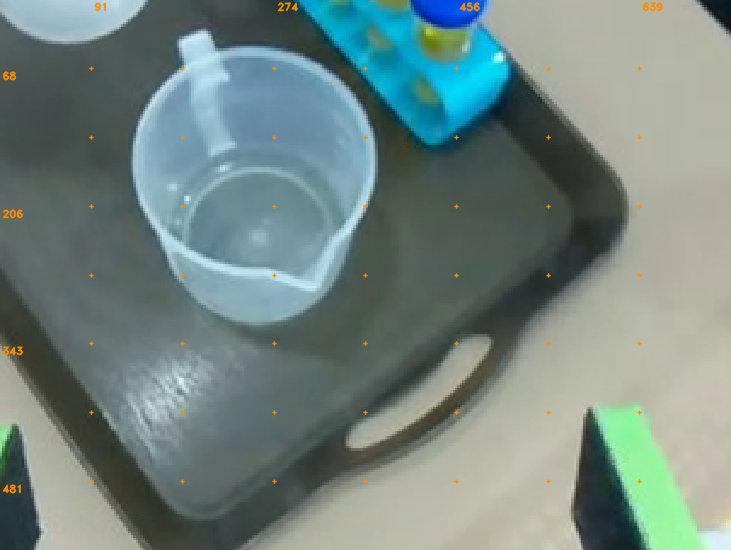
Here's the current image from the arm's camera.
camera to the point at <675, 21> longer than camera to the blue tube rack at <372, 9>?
yes
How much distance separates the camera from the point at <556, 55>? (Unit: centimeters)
54.9 centimeters
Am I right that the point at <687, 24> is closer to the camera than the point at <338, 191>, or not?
no
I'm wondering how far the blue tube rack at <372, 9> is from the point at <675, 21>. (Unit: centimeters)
19.5 centimeters
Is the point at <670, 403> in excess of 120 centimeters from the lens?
no
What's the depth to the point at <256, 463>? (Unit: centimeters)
47.8 centimeters
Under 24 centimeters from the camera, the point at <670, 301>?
no
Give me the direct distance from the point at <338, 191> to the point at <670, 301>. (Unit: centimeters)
18.1 centimeters
